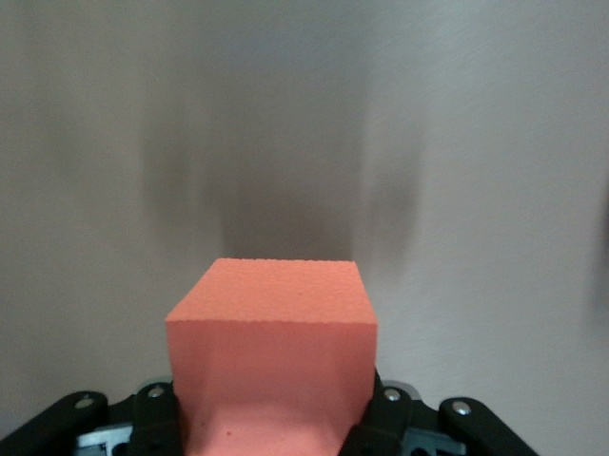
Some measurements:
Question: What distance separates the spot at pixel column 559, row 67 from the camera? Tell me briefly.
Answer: Close to 170 millimetres.

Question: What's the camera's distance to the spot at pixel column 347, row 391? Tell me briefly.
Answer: Close to 109 millimetres.

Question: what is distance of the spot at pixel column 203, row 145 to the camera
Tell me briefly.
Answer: Close to 198 millimetres.

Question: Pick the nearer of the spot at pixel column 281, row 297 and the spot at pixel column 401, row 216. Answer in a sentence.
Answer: That would be the spot at pixel column 281, row 297.

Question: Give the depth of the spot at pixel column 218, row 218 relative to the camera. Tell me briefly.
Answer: About 203 millimetres.

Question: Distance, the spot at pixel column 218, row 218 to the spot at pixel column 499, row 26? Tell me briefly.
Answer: Approximately 167 millimetres.

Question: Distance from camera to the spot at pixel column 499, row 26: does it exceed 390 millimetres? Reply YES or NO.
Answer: NO

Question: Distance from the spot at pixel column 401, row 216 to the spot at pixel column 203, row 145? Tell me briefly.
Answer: About 111 millimetres apart.

